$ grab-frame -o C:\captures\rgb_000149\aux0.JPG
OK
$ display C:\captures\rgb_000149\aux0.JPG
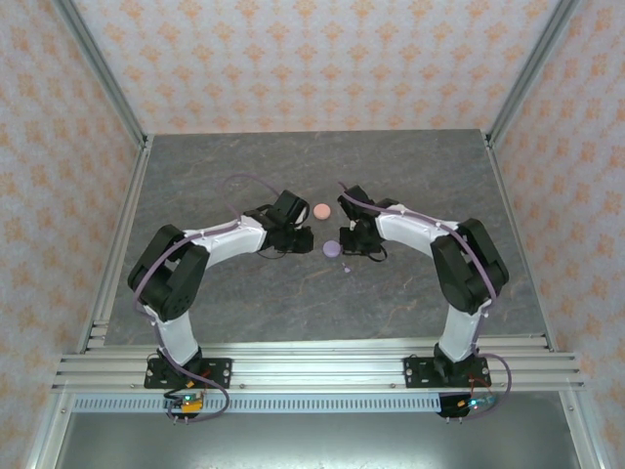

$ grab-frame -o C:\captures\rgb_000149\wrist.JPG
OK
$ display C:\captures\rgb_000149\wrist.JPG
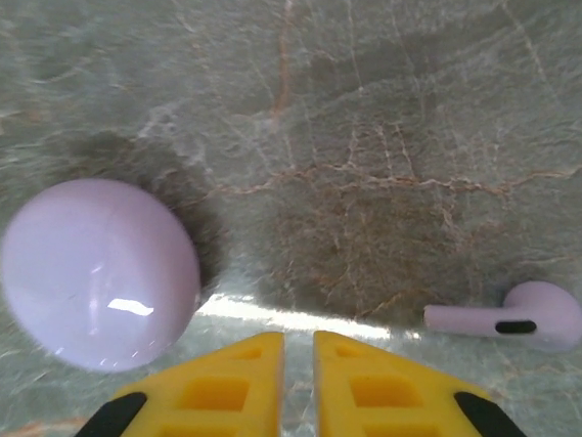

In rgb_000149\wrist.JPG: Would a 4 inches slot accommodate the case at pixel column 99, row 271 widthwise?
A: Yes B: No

A

